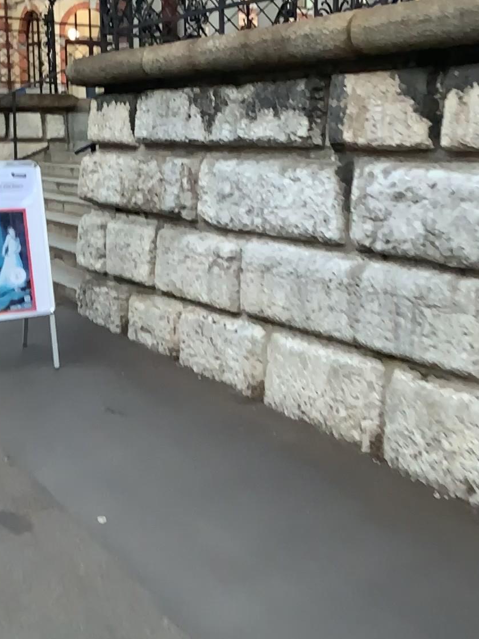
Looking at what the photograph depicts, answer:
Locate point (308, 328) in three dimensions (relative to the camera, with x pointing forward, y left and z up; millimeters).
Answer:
(4285, -326, -44)

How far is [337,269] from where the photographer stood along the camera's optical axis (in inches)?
161

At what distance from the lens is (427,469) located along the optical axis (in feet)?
12.1

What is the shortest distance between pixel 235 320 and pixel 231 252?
0.36 meters

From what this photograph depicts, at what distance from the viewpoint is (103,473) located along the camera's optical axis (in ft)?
12.3

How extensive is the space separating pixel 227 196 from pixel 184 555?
225 cm

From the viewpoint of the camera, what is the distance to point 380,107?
151 inches

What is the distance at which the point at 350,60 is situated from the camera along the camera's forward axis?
395 centimetres

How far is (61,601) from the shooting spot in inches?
112

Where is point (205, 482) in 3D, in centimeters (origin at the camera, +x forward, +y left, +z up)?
(366, 13, -64)

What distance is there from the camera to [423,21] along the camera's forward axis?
335cm

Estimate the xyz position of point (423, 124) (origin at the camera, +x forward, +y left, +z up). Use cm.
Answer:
(361, -75, 79)

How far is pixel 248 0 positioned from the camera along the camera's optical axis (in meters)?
4.58

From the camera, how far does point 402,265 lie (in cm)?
373
